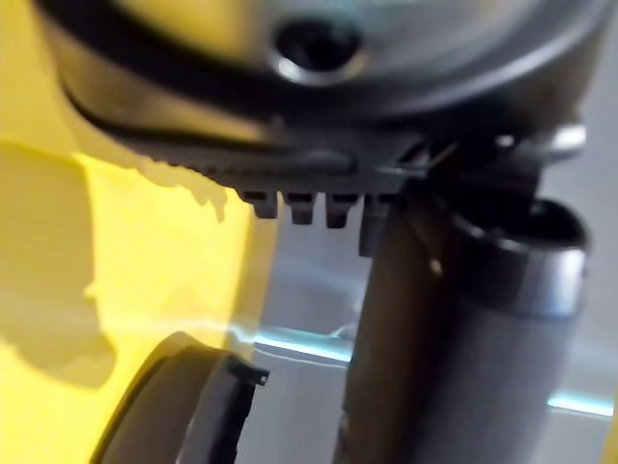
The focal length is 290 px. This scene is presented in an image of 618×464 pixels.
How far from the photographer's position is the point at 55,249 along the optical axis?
0.096 meters

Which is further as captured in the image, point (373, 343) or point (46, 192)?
point (46, 192)

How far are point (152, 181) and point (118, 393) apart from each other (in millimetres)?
105

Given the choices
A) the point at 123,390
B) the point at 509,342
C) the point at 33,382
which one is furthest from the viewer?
the point at 123,390

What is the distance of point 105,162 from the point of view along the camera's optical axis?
0.353 ft

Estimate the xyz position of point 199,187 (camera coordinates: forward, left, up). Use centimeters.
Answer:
(18.3, 7.7, 3.9)

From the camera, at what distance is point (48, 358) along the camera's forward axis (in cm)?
10.2

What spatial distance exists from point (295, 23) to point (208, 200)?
6.89 inches

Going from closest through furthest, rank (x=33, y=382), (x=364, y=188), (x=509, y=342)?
(x=509, y=342), (x=364, y=188), (x=33, y=382)

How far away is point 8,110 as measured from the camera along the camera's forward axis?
7.4 centimetres

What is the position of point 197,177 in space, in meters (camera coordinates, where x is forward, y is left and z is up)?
(0.177, 0.076, 0.043)

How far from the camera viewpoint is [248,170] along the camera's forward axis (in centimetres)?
6.5

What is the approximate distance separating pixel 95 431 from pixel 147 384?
1.17 inches

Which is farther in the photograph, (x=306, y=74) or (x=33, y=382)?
(x=33, y=382)

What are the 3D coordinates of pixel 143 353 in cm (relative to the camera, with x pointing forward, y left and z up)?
(15.7, 9.6, -5.7)

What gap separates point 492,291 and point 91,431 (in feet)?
0.573

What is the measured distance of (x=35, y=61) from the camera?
75 millimetres

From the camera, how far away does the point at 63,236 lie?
9.8cm

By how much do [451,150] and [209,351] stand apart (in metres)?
0.191

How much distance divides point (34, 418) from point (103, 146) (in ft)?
0.327

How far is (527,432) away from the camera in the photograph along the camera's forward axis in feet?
0.160

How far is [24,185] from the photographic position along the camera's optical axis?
8.2cm

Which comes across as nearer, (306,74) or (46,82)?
(306,74)
